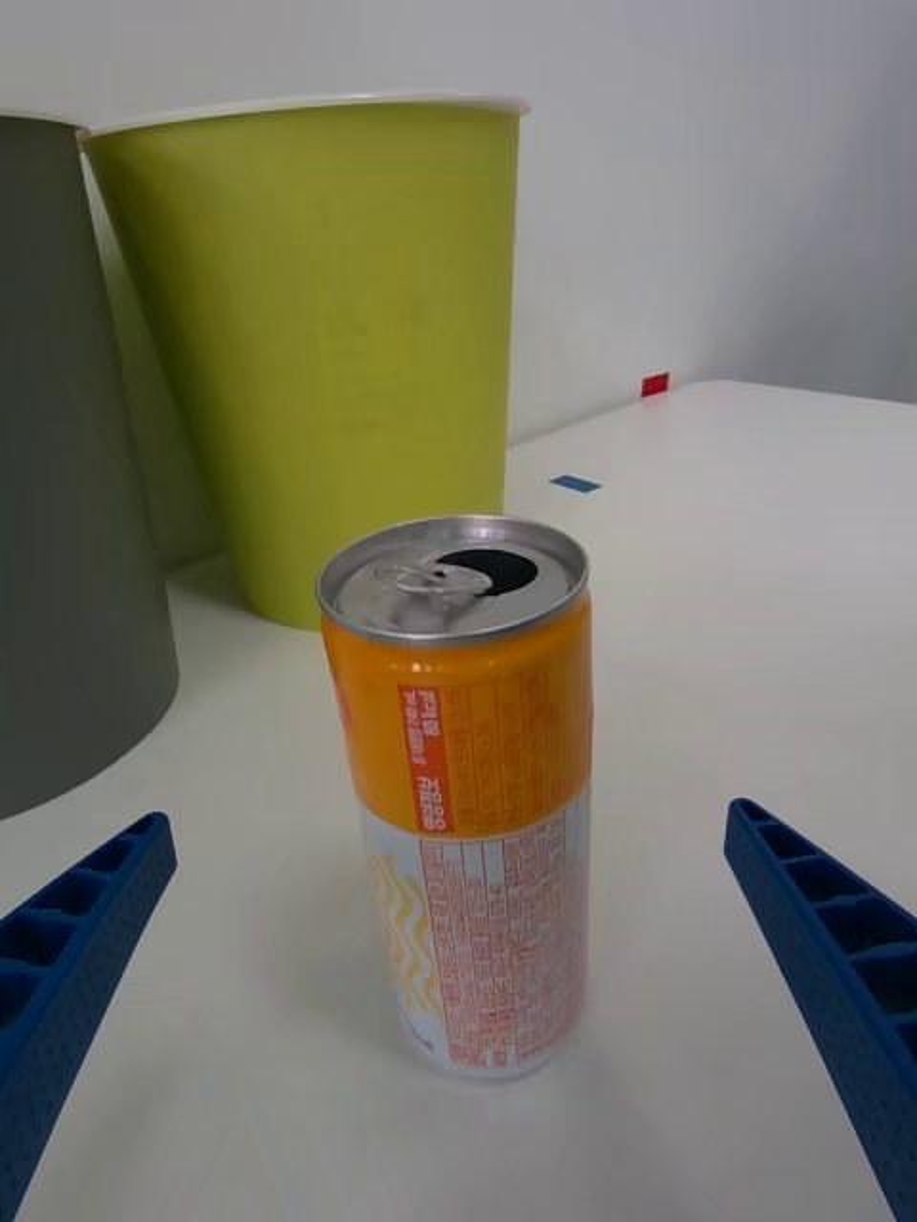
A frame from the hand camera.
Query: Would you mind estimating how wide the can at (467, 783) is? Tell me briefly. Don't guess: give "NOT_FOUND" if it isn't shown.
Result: To fit around the can at (467, 783), the fingers should spread 1.8 in.
